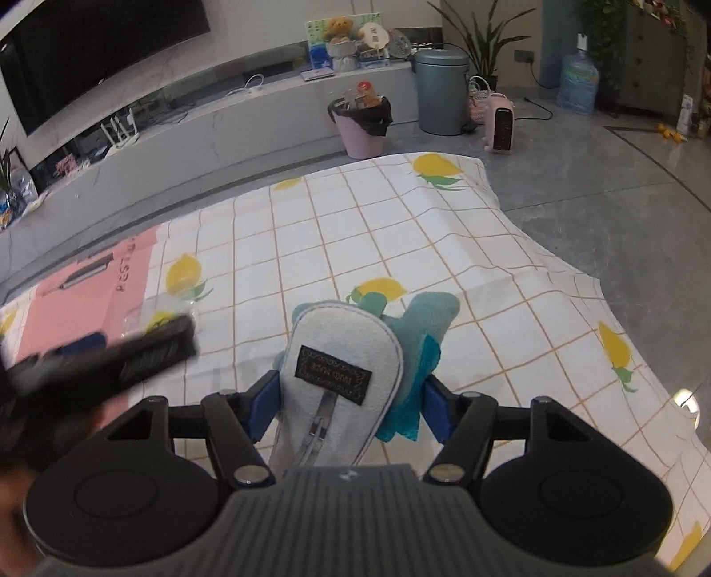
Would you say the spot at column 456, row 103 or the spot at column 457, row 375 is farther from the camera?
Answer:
The spot at column 456, row 103, by depth.
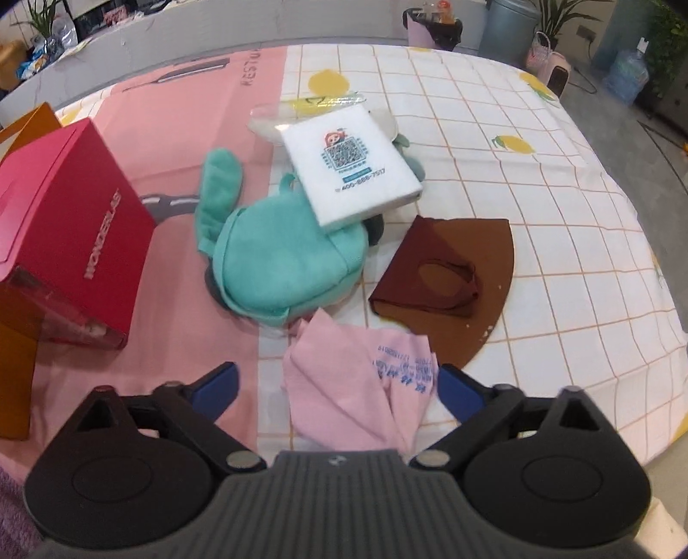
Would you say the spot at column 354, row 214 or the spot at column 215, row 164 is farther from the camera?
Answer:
The spot at column 215, row 164, by depth.
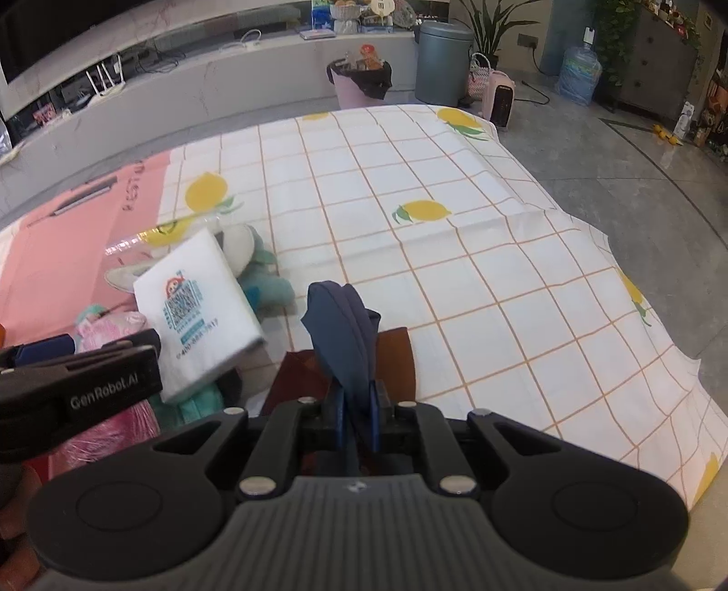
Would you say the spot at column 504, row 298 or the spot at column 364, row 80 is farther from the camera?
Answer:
The spot at column 364, row 80, by depth.
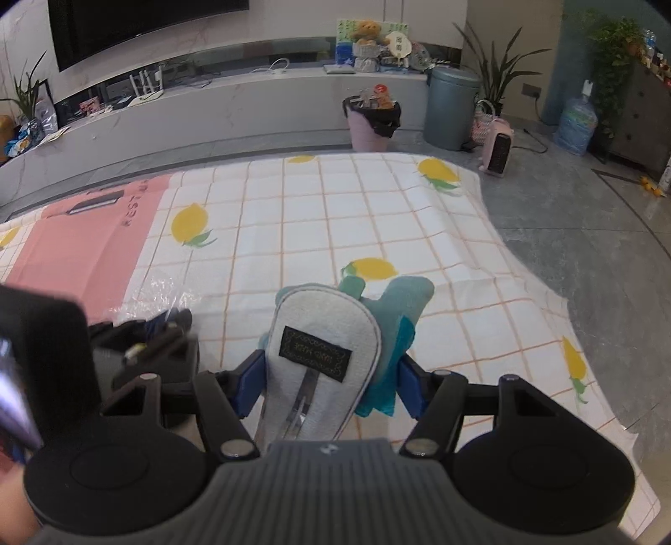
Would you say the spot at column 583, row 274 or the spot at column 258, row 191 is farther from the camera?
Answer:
The spot at column 583, row 274, by depth.
